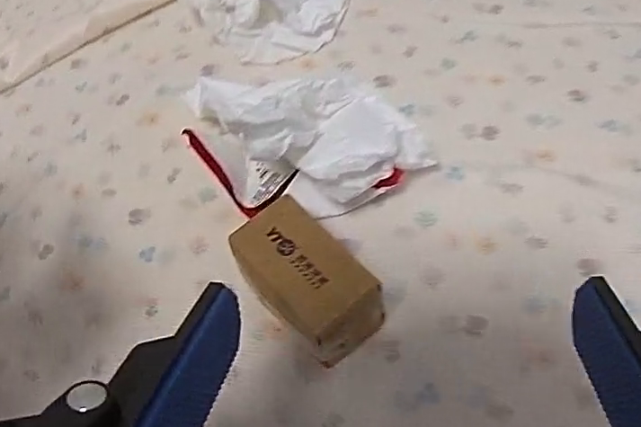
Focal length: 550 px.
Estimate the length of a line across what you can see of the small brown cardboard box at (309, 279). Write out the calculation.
True size ≈ 5.4 cm
Endpoints: (250, 219), (366, 338)
Size in pixels = √((366 - 250)² + (338 - 219)²) = 166 px
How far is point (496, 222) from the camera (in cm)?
20.8
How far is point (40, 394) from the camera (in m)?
0.16
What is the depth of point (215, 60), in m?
0.28
